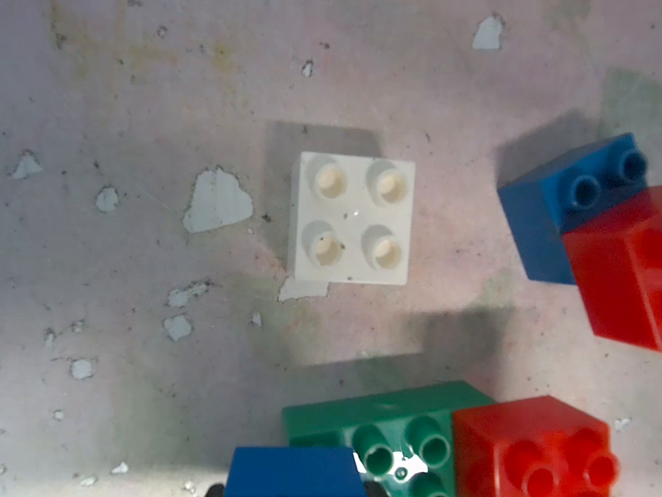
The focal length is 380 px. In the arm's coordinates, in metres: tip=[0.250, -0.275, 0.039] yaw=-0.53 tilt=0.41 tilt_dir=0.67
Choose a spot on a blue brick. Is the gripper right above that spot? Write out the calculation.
Blue brick: at (292, 494)
Spot straight below the gripper: (295, 488)
Error right in the picture ≈ -0.003 m
Error up in the picture ≈ 0.009 m
Picture right, in the arm's axes = (cos(yaw), sin(yaw)) = (cos(-0.53), sin(-0.53)) = (0.863, -0.506)
Picture up, in the arm's axes = (-sin(yaw), cos(yaw)) = (0.506, 0.863)
Move = error right × picture right + error up × picture up = -0.003 × (0.863, -0.506) + 0.009 × (0.506, 0.863) = (0.002, 0.009) m
Goal = tip + move = (0.250, -0.275) + (0.002, 0.009) = (0.252, -0.266) m
Length of the move = √(0.002² + 0.009²) = 0.009 m
Lined up (within 0.02 m)? 0.009 < 0.02, so yes
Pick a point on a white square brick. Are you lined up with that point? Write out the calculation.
White square brick: at (349, 242)
Spot straight below the gripper: (295, 488)
Error right in the picture ≈ 0.016 m
Error up in the picture ≈ 0.057 m
Picture right, in the arm's axes = (cos(yaw), sin(yaw)) = (cos(-0.53), sin(-0.53)) = (0.863, -0.506)
Picture up, in the arm's axes = (-sin(yaw), cos(yaw)) = (0.506, 0.863)
Move = error right × picture right + error up × picture up = 0.016 × (0.863, -0.506) + 0.057 × (0.506, 0.863) = (0.043, 0.041) m
Goal = tip + move = (0.250, -0.275) + (0.043, 0.041) = (0.293, -0.234) m
Length of the move = √(0.043² + 0.041²) = 0.059 m
Lined up (within 0.02 m)? 0.059 ≥ 0.02, so no
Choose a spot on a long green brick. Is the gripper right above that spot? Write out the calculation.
Long green brick: at (394, 426)
Spot straight below the gripper: (295, 488)
Error right in the picture ≈ 0.029 m
Error up in the picture ≈ 0.009 m
Picture right, in the arm's axes = (cos(yaw), sin(yaw)) = (cos(-0.53), sin(-0.53)) = (0.863, -0.506)
Picture up, in the arm's axes = (-sin(yaw), cos(yaw)) = (0.506, 0.863)
Move = error right × picture right + error up × picture up = 0.029 × (0.863, -0.506) + 0.009 × (0.506, 0.863) = (0.030, -0.007) m
Goal = tip + move = (0.250, -0.275) + (0.030, -0.007) = (0.280, -0.282) m
Length of the move = √(0.030² + (-0.007)²) = 0.031 m
Lined up (within 0.02 m)? 0.031 ≥ 0.02, so no
